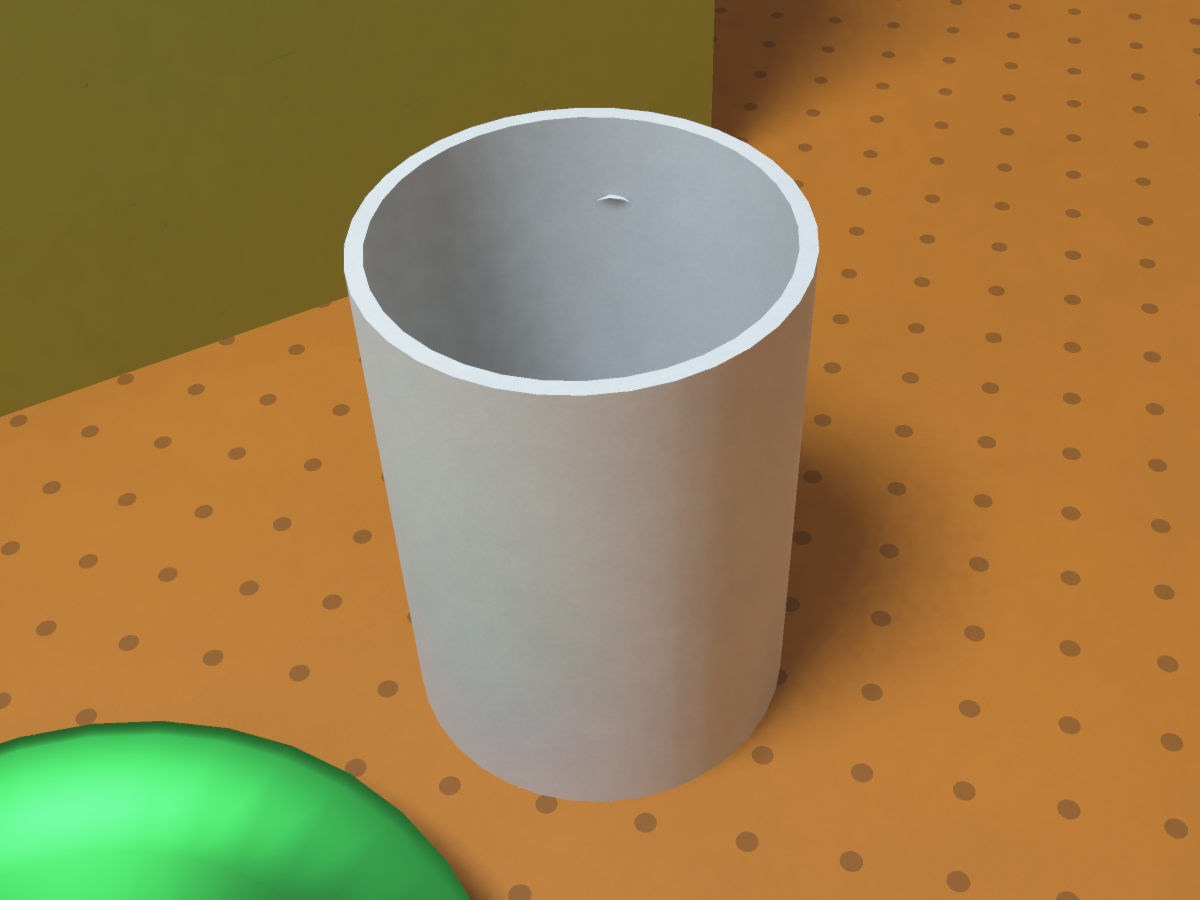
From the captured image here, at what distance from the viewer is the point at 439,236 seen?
0.851ft

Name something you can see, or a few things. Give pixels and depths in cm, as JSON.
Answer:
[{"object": "mug", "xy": [592, 496], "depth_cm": 21.9}]

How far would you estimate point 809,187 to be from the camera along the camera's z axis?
42.0 centimetres

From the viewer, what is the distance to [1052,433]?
346 millimetres

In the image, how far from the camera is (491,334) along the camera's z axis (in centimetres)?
28.3

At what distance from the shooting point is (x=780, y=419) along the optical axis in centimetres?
23.1

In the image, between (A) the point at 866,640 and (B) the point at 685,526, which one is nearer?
(B) the point at 685,526

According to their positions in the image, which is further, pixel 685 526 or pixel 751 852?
pixel 751 852

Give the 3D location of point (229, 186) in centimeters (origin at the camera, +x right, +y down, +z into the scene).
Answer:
(-8.9, -6.3, 35.3)

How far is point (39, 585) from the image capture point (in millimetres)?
322

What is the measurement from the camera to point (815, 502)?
33.3 centimetres

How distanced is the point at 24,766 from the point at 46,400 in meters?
0.12

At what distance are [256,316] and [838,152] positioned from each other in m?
0.18

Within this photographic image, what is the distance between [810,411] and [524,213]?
0.370 ft

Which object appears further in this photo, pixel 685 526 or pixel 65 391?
pixel 65 391

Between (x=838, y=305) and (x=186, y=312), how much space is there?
16.7 centimetres

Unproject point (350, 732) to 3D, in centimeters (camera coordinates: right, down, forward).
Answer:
(-5.0, 5.6, 29.2)

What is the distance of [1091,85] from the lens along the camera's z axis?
0.45 meters
